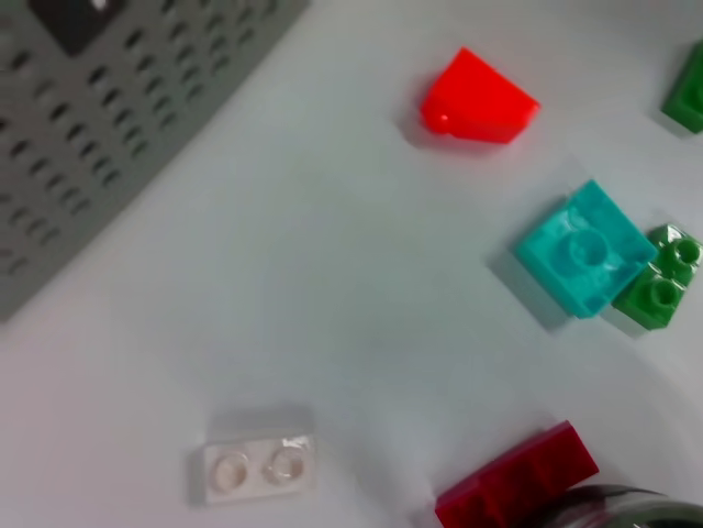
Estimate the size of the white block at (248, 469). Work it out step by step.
Real size ≈ 3.1 cm
Opposite edges: (205, 475), (314, 462)
Size in pixels = √((314 − 205)² + (475 − 462)²) = 110 px
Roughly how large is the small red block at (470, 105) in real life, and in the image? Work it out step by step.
Real size ≈ 3.1 cm
Opposite edges: (437, 80), (513, 138)
Size in pixels = √((513 − 437)² + (138 − 80)²) = 96 px
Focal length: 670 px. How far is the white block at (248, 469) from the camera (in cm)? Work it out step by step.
Distance = focal length × real size / size in pixels = 670 × 3.1 / 110 = 18.9 cm
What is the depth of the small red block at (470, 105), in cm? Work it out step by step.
Distance = focal length × real size / size in pixels = 670 × 3.1 / 96 = 21.6 cm
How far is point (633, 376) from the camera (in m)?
0.220
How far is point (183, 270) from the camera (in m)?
0.205
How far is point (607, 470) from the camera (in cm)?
21.4
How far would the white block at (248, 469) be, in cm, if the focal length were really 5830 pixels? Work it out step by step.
Distance = focal length × real size / size in pixels = 5830 × 3.1 / 110 = 164.3 cm
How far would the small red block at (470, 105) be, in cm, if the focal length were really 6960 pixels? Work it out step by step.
Distance = focal length × real size / size in pixels = 6960 × 3.1 / 96 = 224.8 cm
